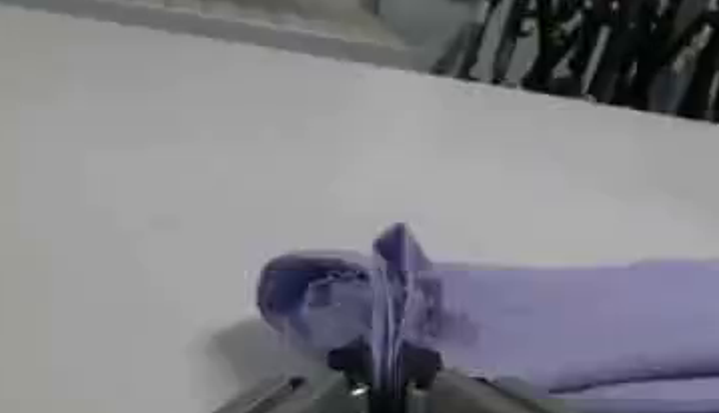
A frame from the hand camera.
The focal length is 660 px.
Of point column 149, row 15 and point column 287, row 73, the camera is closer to point column 287, row 73.
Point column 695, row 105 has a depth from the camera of 1506 millimetres.
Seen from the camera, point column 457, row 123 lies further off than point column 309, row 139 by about 123 millimetres.
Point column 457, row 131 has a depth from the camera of 566 millimetres.
